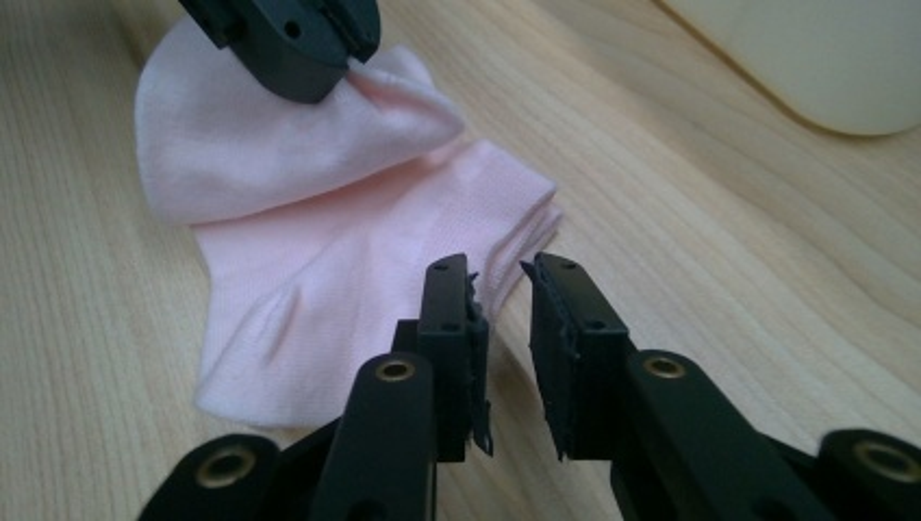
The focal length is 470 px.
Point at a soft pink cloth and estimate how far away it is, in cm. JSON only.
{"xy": [346, 176], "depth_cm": 11.1}
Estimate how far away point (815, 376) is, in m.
0.12
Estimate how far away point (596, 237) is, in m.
0.14
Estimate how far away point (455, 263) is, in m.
0.09
